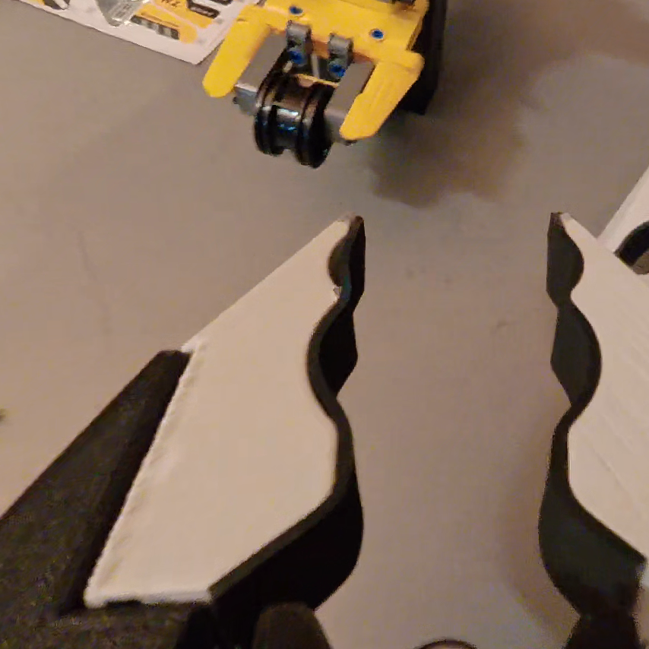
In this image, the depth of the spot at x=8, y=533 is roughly 78 mm.
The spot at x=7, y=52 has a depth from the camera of 345 mm.
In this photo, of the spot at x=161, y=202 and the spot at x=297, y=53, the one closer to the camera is the spot at x=297, y=53.
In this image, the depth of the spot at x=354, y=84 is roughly 214 mm.
